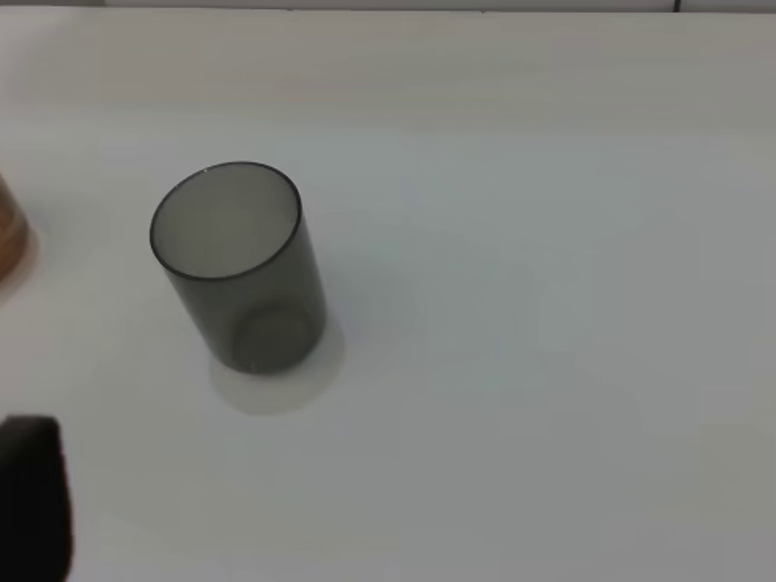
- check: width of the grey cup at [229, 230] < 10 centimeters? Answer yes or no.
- yes
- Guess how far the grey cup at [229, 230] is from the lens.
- Somewhere near 44.6 centimeters.
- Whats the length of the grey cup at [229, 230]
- I'd put the grey cup at [229, 230] at 10.4 centimeters.
